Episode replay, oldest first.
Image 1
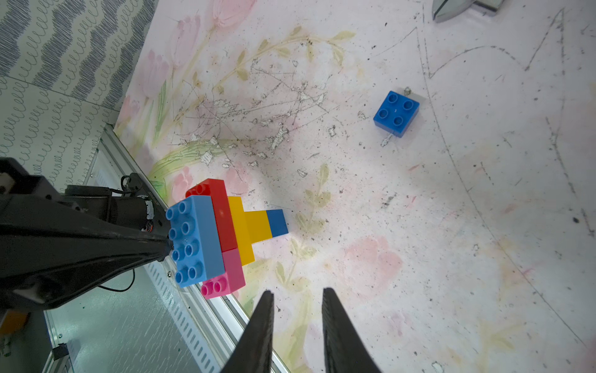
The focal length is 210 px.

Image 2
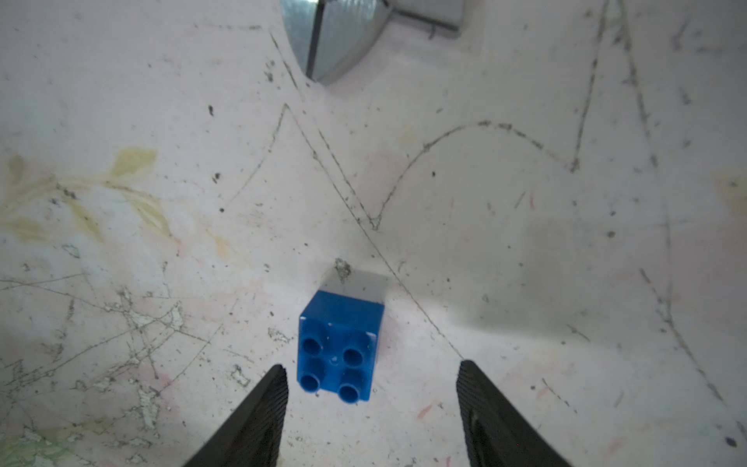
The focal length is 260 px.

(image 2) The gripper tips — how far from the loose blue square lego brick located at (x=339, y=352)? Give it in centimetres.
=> 1.5 centimeters
